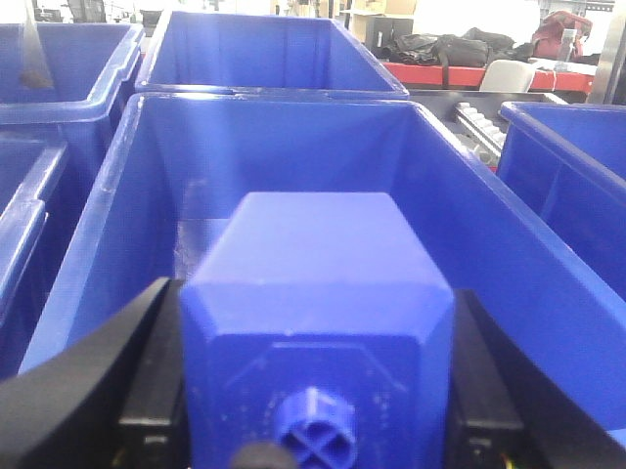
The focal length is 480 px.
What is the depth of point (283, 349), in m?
0.07
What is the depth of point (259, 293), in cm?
7.5
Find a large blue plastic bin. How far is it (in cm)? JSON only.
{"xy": [213, 53], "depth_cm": 97.7}
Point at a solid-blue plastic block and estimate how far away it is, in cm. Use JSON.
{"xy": [318, 292], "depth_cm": 7.5}
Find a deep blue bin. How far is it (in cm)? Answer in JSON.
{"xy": [563, 161], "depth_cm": 52.7}
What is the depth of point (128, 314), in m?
0.10
